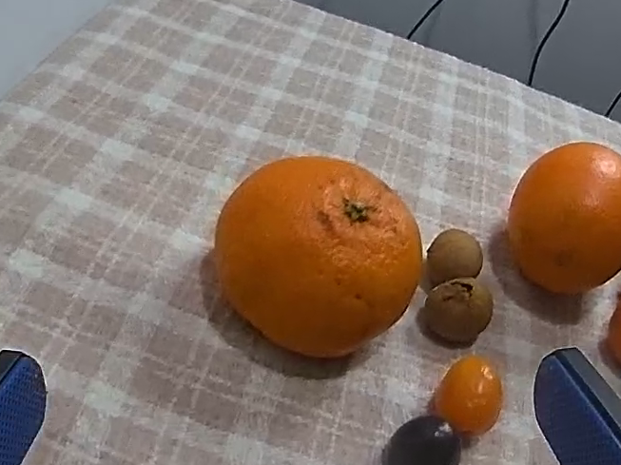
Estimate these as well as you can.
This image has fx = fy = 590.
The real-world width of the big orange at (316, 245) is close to 70 mm.
